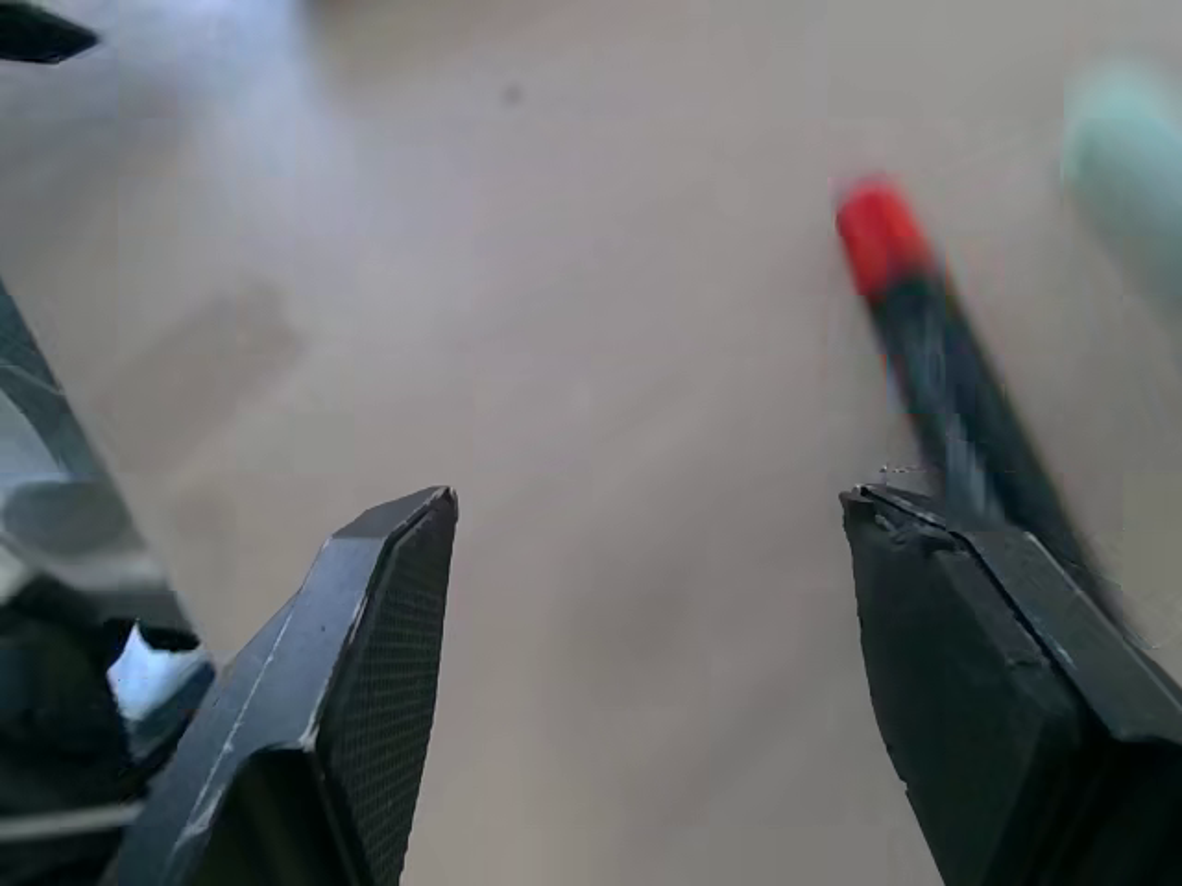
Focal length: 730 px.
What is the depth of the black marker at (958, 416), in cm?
17.0
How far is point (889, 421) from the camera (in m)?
0.170
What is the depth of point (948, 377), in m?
0.169
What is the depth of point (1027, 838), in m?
0.061
